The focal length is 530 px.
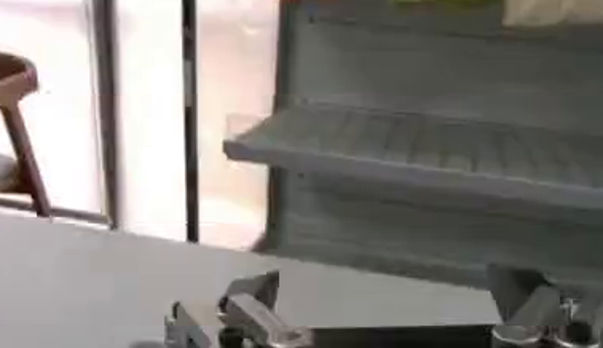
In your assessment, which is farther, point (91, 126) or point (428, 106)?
point (91, 126)

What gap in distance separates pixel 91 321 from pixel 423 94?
104.0cm

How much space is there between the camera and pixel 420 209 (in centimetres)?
132.9

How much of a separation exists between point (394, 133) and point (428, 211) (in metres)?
0.29

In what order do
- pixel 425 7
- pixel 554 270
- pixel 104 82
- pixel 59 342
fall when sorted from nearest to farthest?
pixel 59 342 → pixel 425 7 → pixel 554 270 → pixel 104 82

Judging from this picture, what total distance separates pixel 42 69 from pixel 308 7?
3.608ft

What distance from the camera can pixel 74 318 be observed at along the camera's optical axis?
0.39 m

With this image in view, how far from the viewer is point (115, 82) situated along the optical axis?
1831mm

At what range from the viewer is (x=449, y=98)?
4.134 feet

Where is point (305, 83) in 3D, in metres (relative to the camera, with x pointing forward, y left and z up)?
(1.362, -0.015, 0.230)

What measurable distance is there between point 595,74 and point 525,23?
45.5cm

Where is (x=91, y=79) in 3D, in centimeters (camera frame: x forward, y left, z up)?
(187.0, 69.1, 31.8)

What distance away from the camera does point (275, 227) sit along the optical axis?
1469mm

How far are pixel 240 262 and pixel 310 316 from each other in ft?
0.33

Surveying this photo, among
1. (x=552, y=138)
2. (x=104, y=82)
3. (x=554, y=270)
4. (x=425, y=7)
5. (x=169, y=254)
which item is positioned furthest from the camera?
(x=104, y=82)

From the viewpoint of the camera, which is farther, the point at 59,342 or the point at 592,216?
the point at 592,216

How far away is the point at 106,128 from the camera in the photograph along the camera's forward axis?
1875 millimetres

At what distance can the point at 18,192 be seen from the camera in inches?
67.37

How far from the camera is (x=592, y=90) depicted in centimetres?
115.2

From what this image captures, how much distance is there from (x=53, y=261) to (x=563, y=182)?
31.47 inches

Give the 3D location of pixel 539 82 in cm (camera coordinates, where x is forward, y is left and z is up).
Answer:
(118.4, -56.4, 21.7)

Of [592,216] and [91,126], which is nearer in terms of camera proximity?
[592,216]

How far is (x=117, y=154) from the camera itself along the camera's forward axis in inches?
75.19
